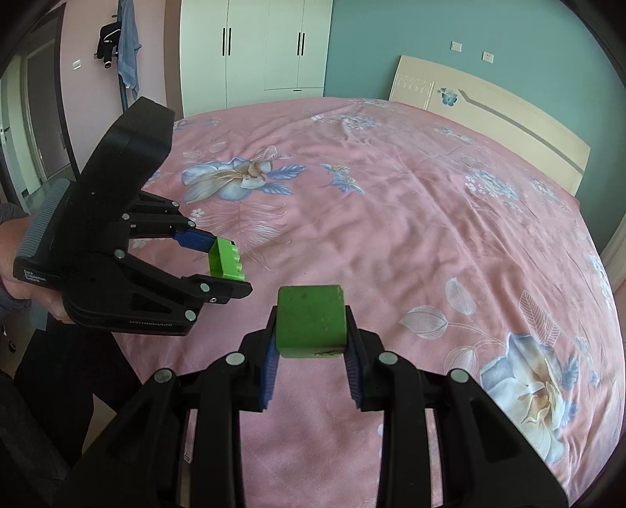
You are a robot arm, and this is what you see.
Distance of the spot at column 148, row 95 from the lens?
In camera coordinates, the spot at column 148, row 95 has a depth of 1.460 m.
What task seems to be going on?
Handling green blocks with two grippers.
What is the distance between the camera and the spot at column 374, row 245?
Relative to the camera, the spot at column 374, row 245 sits at a depth of 0.324 m.
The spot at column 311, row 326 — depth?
Relative to the camera, the spot at column 311, row 326 sits at a depth of 0.096 m.
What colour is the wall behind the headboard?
The wall is teal.
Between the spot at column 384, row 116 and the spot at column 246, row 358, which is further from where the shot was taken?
Depth comparison of the spot at column 246, row 358 and the spot at column 384, row 116: the farther is the spot at column 384, row 116.
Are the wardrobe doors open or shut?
The wardrobe doors are shut.
